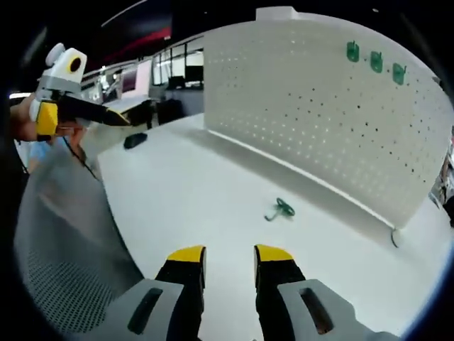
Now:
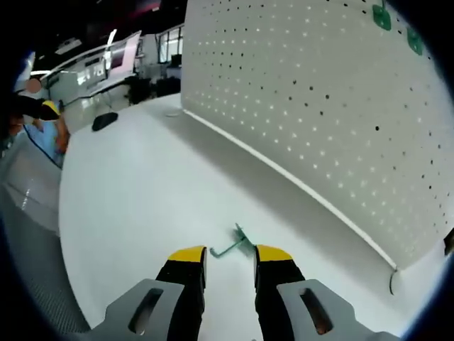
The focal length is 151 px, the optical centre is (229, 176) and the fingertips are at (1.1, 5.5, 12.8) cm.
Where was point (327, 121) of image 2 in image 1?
[322, 131]
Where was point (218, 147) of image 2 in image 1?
[245, 156]
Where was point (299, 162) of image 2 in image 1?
[306, 160]
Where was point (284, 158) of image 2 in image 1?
[294, 159]
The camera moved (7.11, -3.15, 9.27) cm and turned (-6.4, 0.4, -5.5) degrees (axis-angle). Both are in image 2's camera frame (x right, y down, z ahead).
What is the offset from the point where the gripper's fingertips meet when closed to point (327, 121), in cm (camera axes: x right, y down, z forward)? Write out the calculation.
In image 1: (322, 131)
Lens distortion: too large to triangulate
Depth ~ 16.0 cm
Right of the camera ~ 12.9 cm
Down from the camera ~ -7.2 cm
From the fingertips = (right, down, depth) - fingertips = (12.9, -7.2, 16.0) - (1.1, 5.5, 12.8) = (11.8, -12.7, 3.2) cm
Is that point where the fingertips would close? no
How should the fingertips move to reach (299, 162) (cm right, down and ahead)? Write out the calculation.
In image 1: (306, 160)
Lens distortion: too large to triangulate
Depth ~ 22.2 cm
Right of the camera ~ 11.2 cm
Down from the camera ~ -2.2 cm
From the fingertips = (right, down, depth) - fingertips = (11.2, -2.2, 22.2) - (1.1, 5.5, 12.8) = (10.1, -7.7, 9.4) cm
Is that point where the fingertips would close? no
